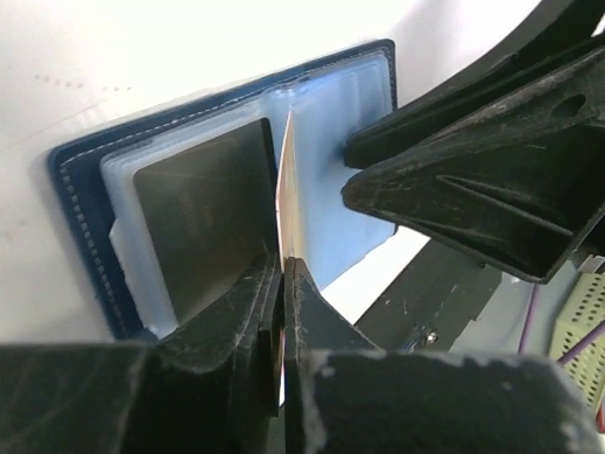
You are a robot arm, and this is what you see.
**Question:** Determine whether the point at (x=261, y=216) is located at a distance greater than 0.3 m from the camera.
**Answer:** nope

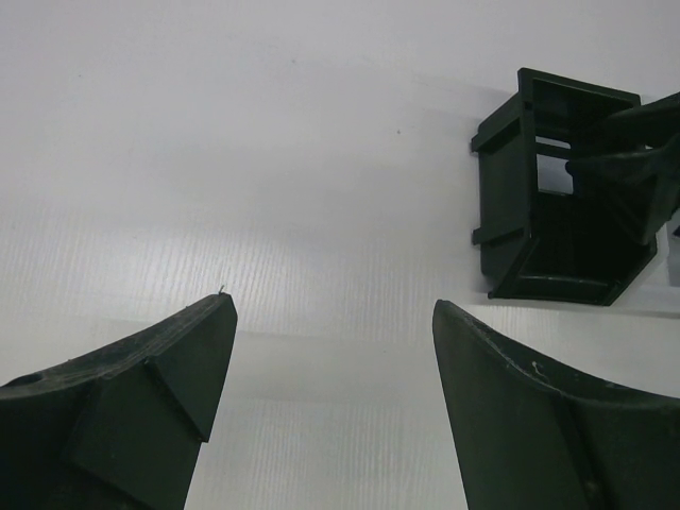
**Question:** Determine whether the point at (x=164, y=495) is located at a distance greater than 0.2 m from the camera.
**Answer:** nope

